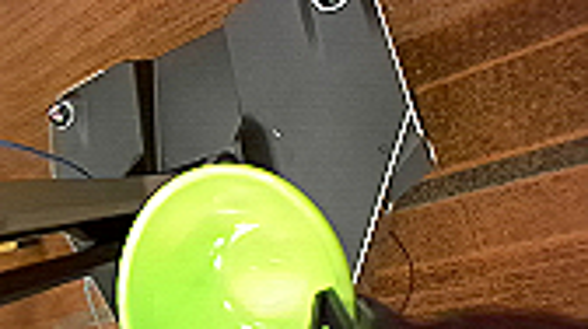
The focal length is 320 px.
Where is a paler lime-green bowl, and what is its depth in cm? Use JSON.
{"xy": [232, 257], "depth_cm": 17.1}
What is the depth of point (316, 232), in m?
0.152
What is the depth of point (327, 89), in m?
0.427
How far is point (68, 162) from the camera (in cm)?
54.4
